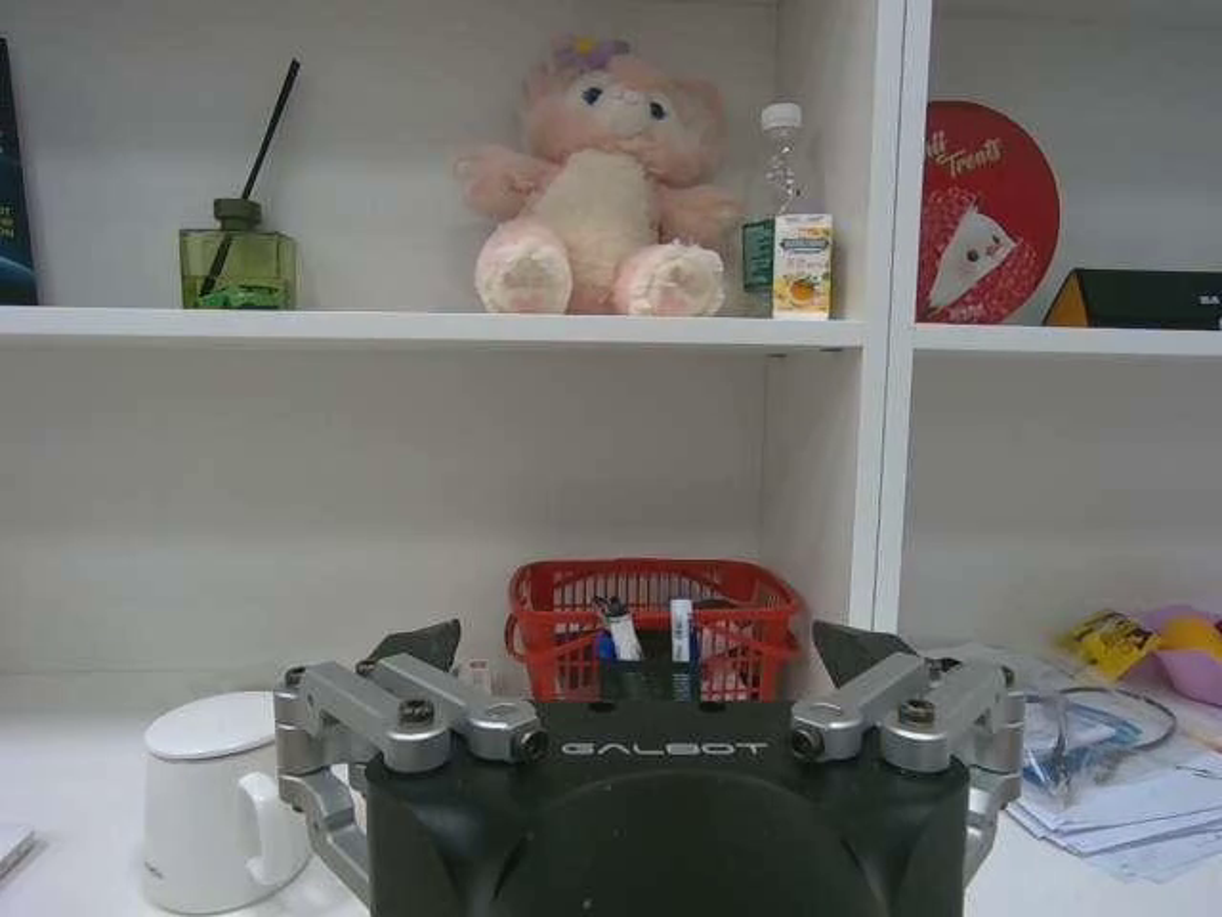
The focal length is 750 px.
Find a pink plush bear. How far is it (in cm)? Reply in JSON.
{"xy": [613, 228], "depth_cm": 61.2}
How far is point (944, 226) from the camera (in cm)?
68.8
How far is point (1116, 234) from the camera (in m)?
0.778
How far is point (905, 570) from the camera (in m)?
0.802
